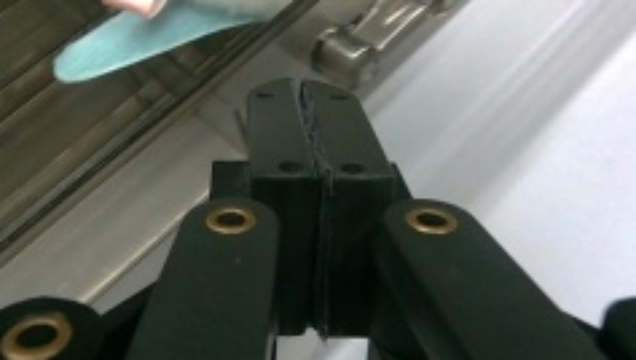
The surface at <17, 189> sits 15.5 centimeters from the camera.
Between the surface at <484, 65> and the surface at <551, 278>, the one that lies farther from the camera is the surface at <484, 65>.
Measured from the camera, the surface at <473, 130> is 16.0 centimeters away.
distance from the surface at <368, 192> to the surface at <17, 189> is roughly 11.6 centimeters
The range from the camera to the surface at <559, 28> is 17.4 centimeters.
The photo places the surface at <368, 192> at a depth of 8.3 centimeters.
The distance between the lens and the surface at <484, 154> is 15.6 centimeters.
